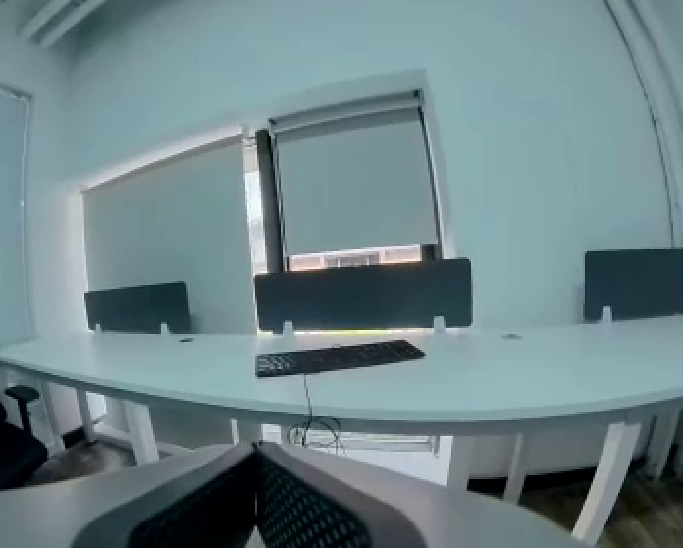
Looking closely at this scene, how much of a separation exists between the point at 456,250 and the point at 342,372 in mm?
658

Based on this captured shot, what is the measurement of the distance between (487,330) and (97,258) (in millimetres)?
2108

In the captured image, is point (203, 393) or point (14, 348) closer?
point (203, 393)

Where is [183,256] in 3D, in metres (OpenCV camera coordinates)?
(-0.800, -0.103, 1.374)

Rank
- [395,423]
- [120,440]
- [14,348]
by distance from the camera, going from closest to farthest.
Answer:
[395,423] < [14,348] < [120,440]

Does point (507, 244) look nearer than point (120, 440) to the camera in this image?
Yes

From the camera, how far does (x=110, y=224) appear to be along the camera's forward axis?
4.763 feet

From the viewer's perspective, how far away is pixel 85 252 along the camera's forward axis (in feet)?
4.880

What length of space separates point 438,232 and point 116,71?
79.58 inches

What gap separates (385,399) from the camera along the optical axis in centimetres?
53.8

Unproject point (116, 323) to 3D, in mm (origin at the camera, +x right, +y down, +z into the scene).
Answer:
(-1173, 248, 1259)

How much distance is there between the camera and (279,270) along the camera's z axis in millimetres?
1400

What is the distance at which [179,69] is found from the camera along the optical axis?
1227 millimetres

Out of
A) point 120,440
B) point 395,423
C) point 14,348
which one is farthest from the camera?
point 120,440

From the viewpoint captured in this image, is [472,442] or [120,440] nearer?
[472,442]

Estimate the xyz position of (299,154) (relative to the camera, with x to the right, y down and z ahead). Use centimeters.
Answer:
(-18.4, -57.0, 136.0)

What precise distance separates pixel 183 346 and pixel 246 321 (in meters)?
0.391

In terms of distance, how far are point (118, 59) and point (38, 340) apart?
69.70 inches

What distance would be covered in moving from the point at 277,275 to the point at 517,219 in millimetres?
920

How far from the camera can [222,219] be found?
1.348 m

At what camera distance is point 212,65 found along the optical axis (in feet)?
3.949

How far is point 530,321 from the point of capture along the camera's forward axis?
106.9 cm

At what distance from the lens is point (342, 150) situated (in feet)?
4.391
